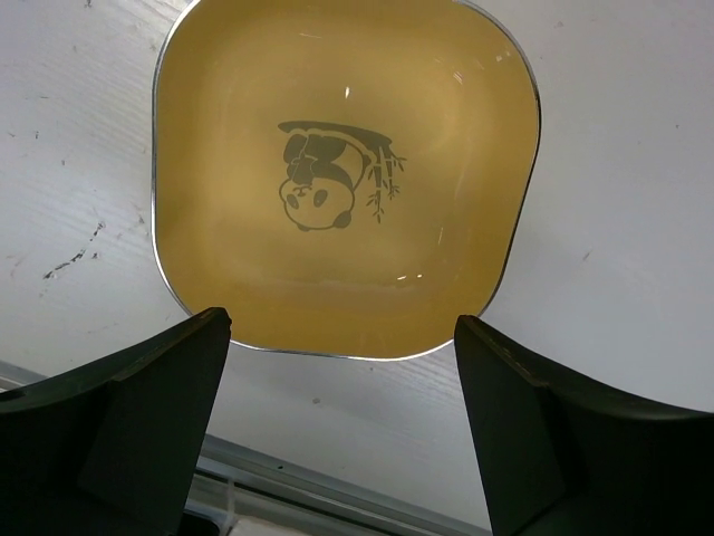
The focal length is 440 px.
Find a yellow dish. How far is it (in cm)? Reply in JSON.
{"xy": [346, 144], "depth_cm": 19.2}
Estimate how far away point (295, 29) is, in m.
0.166
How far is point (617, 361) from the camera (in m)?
0.251
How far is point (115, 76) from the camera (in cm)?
17.6
